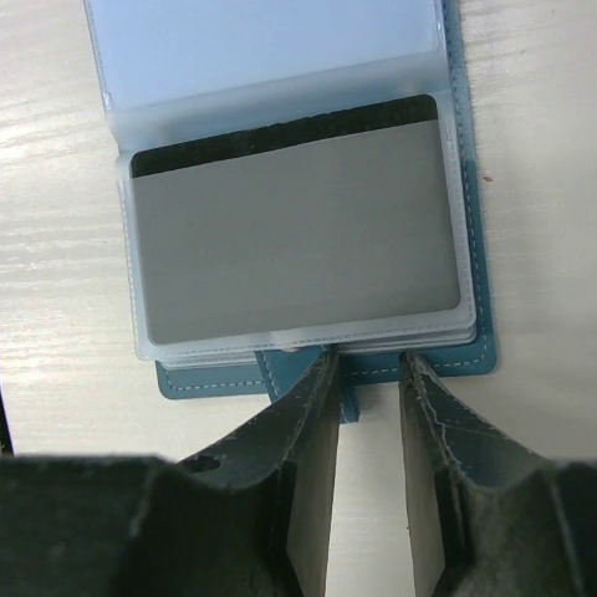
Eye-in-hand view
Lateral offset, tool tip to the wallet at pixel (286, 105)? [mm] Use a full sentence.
Laterally, the wallet at pixel (286, 105) lies away from the gripper tips by 21 millimetres to the left.

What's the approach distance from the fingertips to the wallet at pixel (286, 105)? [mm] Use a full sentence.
The forward distance from the fingertips along the gripper's axis to the wallet at pixel (286, 105) is 46 millimetres.

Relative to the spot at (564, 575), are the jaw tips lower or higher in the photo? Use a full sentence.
The jaw tips are higher in the photo.

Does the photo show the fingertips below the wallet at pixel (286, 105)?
Yes.

